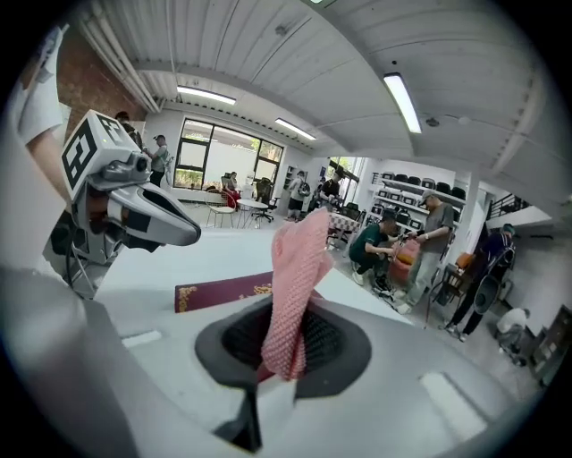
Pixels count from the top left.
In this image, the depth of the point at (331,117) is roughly 2.6m.
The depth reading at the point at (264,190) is 3.7m.
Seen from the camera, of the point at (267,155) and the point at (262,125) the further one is the point at (267,155).
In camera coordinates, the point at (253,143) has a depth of 4.4m.
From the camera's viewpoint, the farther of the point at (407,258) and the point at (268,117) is the point at (268,117).
